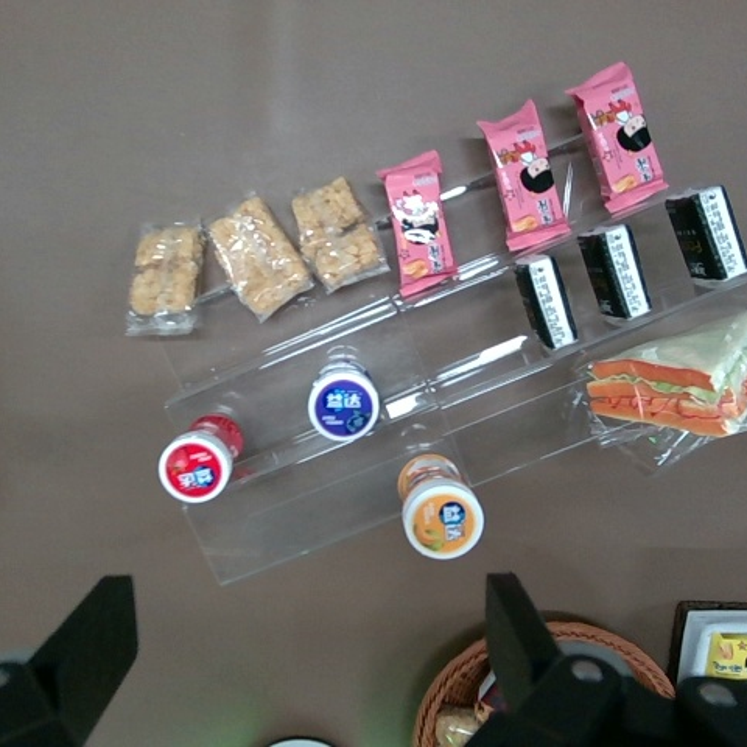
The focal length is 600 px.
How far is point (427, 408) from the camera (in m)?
0.63
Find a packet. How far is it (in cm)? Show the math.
Pixel: (607, 105)
Edges: (596, 73), (639, 202)
Apparent size = √((639 - 596)² + (202 - 73)²) = 136 px
Physical size ≈ 12.3 cm
Depth = focal length × physical size / apparent size = 600 × 12.3 / 136 = 54.3 cm
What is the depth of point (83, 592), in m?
0.67
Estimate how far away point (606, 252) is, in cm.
48.0
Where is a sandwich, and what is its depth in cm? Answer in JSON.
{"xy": [701, 382], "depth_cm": 38.5}
